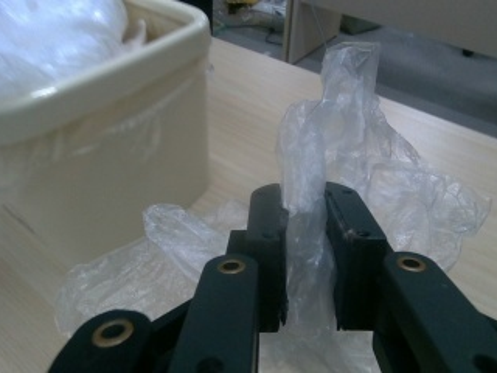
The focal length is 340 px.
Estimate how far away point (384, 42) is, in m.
2.070
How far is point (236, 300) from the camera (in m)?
0.060
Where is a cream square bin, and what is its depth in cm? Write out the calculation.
Location: (125, 112)
Edge pixels: (17, 192), (204, 74)
Apparent size = √((204 - 17)² + (192 - 74)²) = 221 px
True size ≈ 12.9 cm
Distance from the camera = focal length × true size / apparent size = 340 × 12.9 / 221 = 19.8 cm
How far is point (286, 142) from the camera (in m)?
0.133
